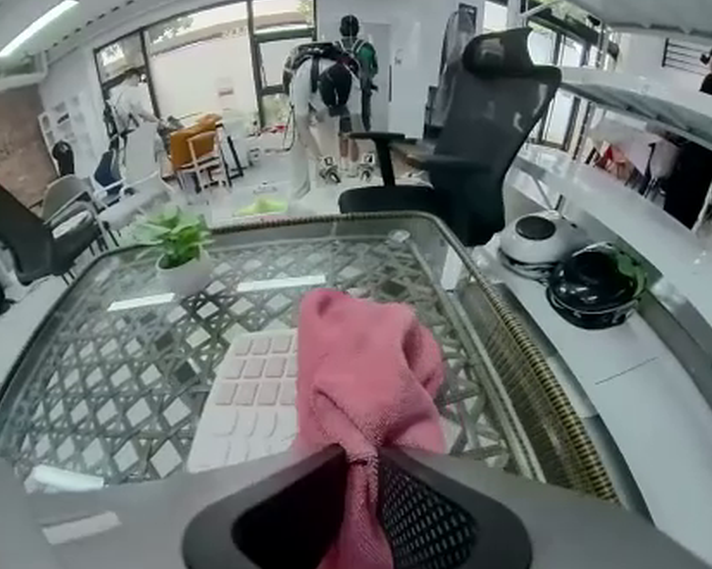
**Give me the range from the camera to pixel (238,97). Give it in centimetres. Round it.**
It's about 332cm away.

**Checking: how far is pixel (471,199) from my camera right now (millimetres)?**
Around 733mm.

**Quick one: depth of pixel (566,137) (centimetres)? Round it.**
About 418cm from the camera.

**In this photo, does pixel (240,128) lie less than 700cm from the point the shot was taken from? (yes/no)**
yes

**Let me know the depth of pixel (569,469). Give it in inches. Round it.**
Somewhere near 5in.

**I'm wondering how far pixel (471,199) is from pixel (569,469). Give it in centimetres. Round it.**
Somewhere around 75cm.

